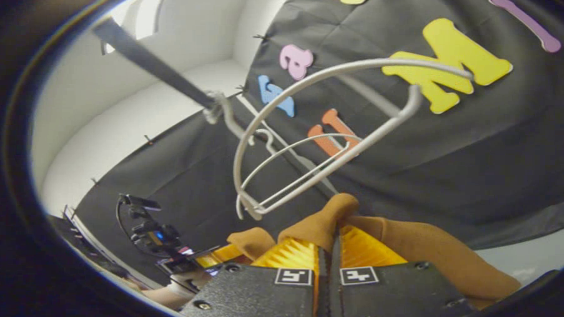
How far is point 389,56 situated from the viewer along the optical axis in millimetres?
453

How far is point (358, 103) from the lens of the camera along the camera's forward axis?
72.5cm

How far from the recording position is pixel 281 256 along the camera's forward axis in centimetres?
9.0

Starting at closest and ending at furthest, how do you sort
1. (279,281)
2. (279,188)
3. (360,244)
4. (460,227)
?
(279,281) < (360,244) < (460,227) < (279,188)

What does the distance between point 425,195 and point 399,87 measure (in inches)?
22.48

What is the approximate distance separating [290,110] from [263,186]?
59.4cm

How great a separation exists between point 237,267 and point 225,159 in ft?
4.70

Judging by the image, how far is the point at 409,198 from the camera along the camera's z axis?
73.7 cm

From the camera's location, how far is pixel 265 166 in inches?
46.89

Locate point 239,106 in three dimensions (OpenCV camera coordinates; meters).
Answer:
(-0.296, -0.385, 1.183)

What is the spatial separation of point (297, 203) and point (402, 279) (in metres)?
1.11

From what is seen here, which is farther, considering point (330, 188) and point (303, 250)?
point (330, 188)

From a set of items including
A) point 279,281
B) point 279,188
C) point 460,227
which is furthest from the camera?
point 279,188

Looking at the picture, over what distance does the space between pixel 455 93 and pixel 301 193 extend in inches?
38.00

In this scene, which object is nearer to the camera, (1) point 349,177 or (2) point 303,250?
(2) point 303,250

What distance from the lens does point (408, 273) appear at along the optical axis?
5.1 cm

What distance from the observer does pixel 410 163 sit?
672 mm

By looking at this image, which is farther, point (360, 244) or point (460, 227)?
point (460, 227)

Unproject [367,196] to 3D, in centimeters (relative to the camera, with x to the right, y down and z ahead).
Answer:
(43.7, 22.8, 89.4)

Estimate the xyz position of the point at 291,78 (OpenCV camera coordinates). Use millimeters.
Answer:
(27, -461, 888)

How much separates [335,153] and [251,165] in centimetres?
57.0

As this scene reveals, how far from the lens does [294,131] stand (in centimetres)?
105.2

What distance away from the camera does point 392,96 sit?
1.865 ft
